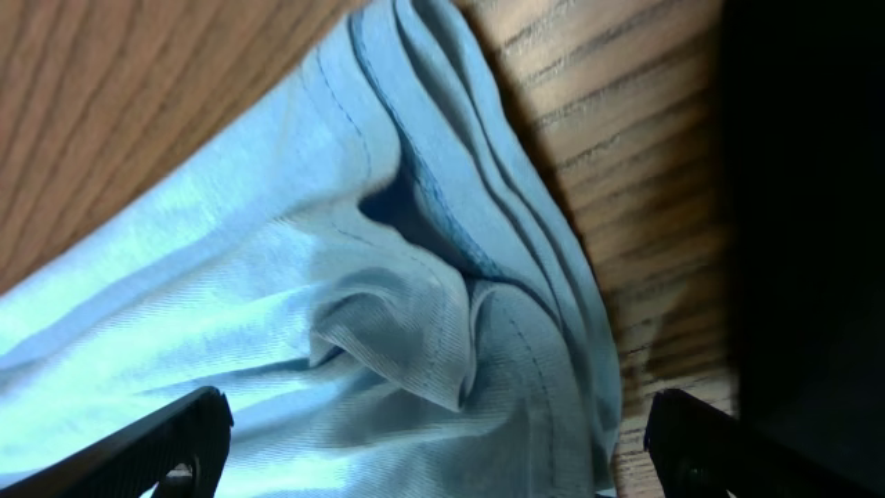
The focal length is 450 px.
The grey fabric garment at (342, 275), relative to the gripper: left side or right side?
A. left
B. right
A. left

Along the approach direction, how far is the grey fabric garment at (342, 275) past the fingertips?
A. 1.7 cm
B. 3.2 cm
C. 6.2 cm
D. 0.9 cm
B. 3.2 cm

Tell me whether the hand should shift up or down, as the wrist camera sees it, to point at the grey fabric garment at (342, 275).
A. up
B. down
A. up

